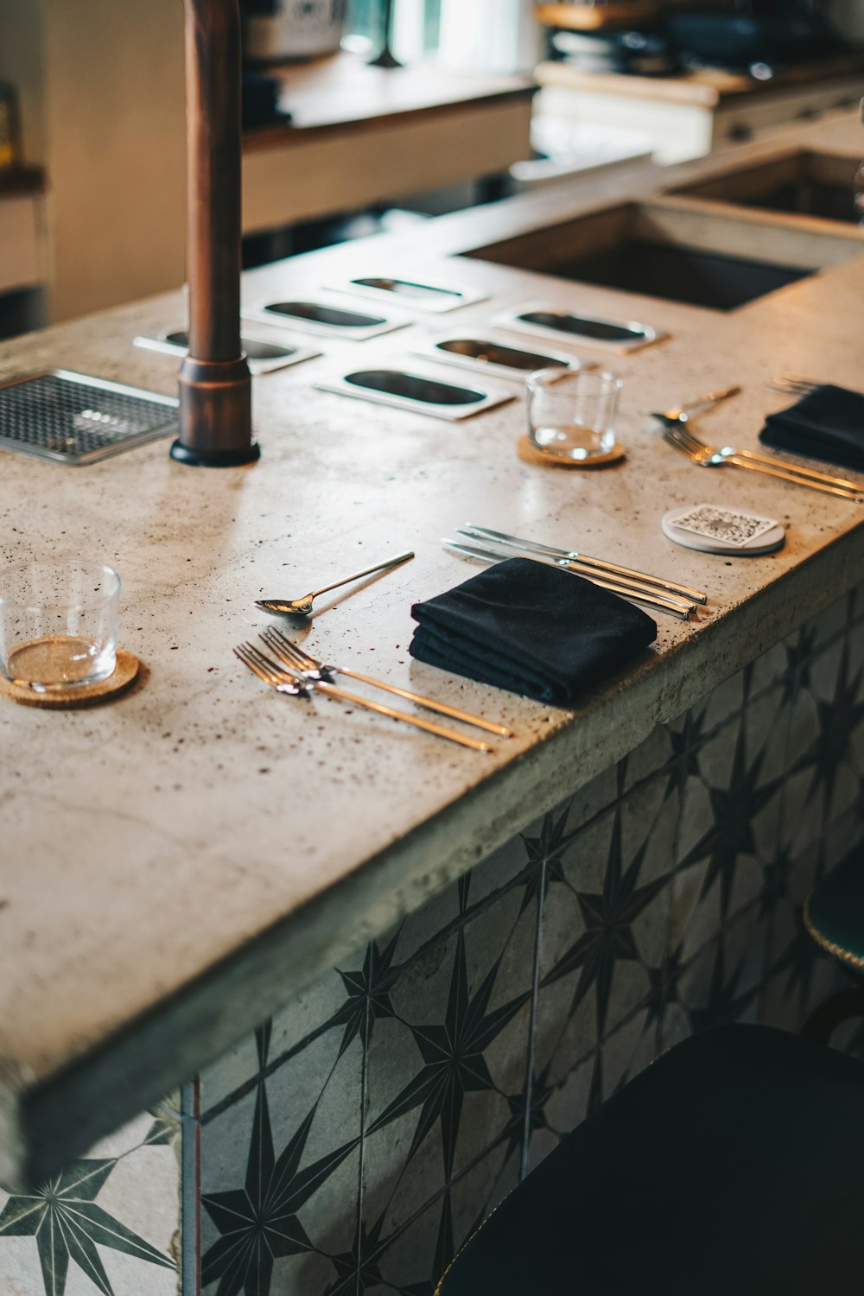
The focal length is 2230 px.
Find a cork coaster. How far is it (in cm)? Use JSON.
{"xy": [561, 461], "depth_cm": 194.6}
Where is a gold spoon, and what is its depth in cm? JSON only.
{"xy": [310, 598], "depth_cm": 164.2}
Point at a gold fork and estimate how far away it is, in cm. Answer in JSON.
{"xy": [302, 684], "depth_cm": 154.3}
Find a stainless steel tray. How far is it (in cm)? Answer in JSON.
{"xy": [412, 293], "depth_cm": 251.8}
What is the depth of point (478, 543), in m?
1.776
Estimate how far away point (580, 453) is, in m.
1.966
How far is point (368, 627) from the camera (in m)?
1.630
